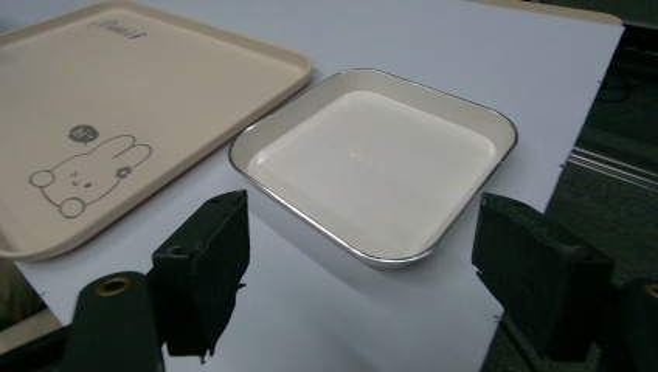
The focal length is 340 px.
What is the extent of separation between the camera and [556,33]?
1.130ft

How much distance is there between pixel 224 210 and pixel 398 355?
4.35 inches

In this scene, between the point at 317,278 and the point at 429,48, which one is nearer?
the point at 317,278

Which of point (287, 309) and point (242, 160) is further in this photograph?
point (242, 160)

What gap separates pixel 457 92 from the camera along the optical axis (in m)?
0.287

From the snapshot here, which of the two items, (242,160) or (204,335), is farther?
(242,160)

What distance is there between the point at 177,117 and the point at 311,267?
18.3 centimetres

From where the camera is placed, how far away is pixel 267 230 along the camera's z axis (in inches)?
7.89

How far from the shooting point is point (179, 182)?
0.231m

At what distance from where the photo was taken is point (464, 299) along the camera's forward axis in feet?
0.538

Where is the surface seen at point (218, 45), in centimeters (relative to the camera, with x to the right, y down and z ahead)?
(-12.1, -15.4, 36.9)

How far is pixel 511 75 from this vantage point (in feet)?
0.981

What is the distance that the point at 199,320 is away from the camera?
0.224 ft

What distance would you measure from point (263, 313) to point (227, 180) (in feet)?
0.325

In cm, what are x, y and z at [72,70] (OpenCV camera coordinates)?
(-27.1, -12.2, 35.4)

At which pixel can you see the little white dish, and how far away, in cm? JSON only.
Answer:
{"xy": [380, 158], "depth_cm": 23.5}

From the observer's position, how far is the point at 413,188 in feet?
0.706

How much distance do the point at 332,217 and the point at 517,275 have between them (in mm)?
132
